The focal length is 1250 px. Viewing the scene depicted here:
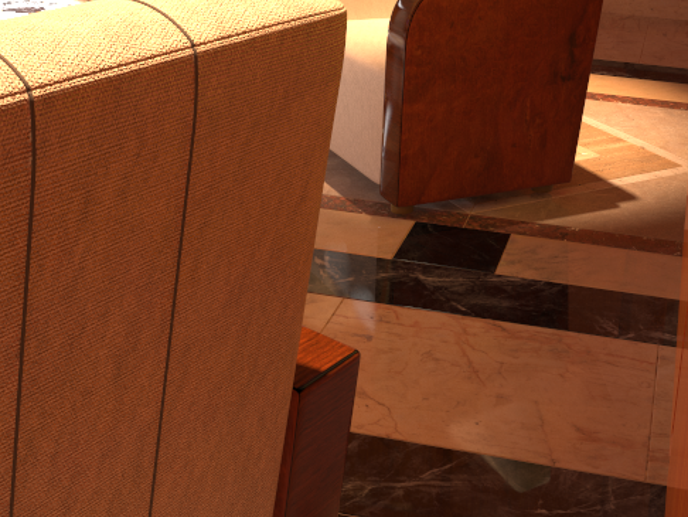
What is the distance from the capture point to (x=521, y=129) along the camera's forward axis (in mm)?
3132

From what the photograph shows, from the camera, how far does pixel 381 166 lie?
3.11m

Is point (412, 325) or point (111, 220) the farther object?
point (412, 325)

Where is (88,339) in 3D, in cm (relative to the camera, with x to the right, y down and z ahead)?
(-17, 5, 89)

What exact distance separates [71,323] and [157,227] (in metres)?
0.09

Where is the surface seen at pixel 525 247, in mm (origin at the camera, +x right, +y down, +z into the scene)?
(430, -27, 2967)

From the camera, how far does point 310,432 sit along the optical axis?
1.23 metres

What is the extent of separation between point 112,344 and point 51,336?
0.07 metres

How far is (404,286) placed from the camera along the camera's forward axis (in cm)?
275

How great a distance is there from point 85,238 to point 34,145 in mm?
94

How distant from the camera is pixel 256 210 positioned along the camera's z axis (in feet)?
3.27

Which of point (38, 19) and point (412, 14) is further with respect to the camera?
point (412, 14)

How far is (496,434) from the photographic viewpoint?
7.26ft

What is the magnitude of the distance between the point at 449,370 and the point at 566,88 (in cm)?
104

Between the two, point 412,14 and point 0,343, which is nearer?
point 0,343

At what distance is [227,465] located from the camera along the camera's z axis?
3.67 ft

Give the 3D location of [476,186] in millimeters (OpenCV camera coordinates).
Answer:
(332, -180, 3137)

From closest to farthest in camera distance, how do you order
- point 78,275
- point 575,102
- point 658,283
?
point 78,275 < point 658,283 < point 575,102

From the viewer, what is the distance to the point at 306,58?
38.2 inches

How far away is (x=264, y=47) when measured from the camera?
92 cm

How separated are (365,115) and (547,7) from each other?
0.53 m

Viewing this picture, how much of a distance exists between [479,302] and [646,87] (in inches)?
75.4

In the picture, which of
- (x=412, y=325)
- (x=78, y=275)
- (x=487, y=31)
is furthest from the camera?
(x=487, y=31)
